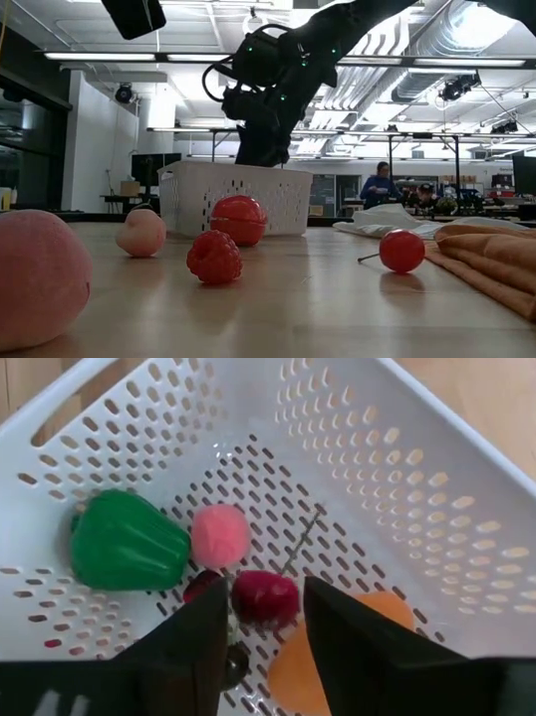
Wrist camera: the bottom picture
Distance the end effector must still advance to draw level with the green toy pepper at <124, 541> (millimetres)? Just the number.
41

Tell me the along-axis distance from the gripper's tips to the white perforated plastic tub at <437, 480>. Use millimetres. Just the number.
18

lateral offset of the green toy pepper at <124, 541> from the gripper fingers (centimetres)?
6.1 left

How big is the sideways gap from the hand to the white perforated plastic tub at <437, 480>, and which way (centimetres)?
5.8 right

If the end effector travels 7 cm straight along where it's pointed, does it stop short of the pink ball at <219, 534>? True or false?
False.

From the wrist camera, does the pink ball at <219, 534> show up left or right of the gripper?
left

